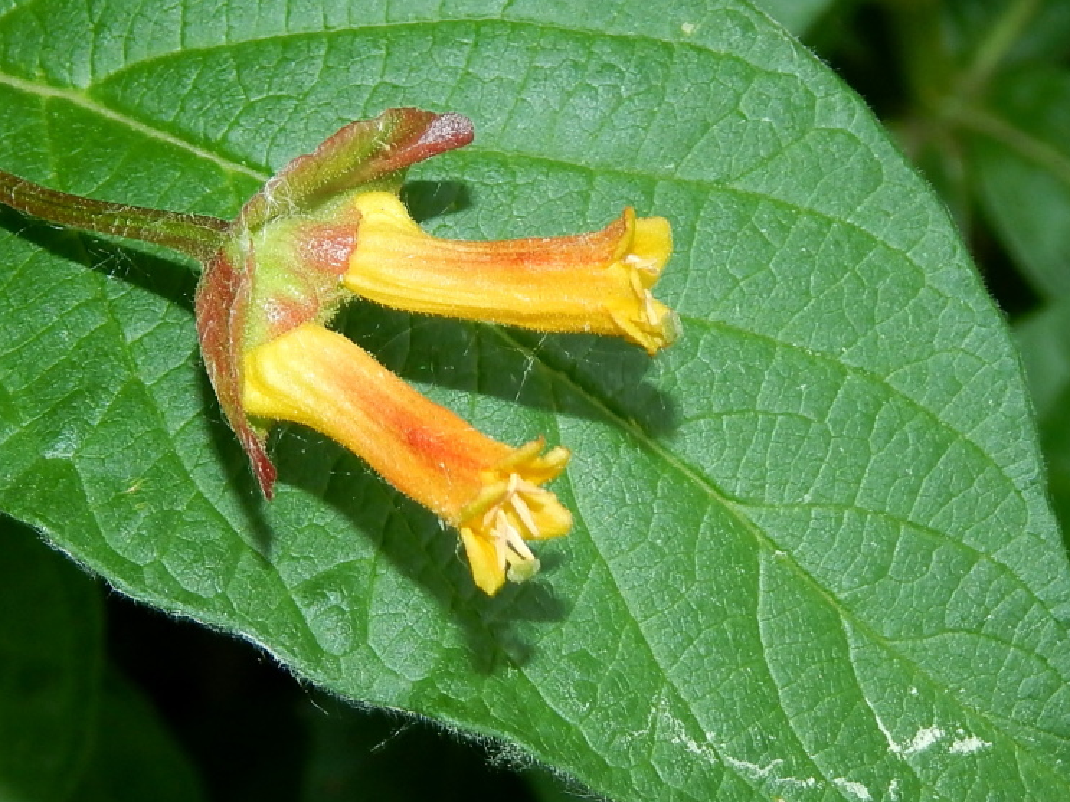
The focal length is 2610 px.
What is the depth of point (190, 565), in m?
0.13
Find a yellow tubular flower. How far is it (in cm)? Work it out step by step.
Location: (517, 275)
Edge pixels: (353, 255), (671, 311)
Size in the image = √((671 − 353)² + (311 − 255)²) = 323 px
Physical size ≈ 1.5 cm
Depth = focal length × physical size ÷ size in the image = 2610 × 1.5 ÷ 323 = 12.1 cm
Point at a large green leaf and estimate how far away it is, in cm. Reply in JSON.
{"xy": [588, 82], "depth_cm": 13.5}
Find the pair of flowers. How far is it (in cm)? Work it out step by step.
Location: (415, 274)
Edge pixels: (229, 229), (568, 455)
Size in the image = √((568 − 229)² + (455 − 229)²) = 407 px
Physical size ≈ 2.0 cm
Depth = focal length × physical size ÷ size in the image = 2610 × 2.0 ÷ 407 = 12.8 cm
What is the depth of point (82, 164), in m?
0.14
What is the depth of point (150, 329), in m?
0.13
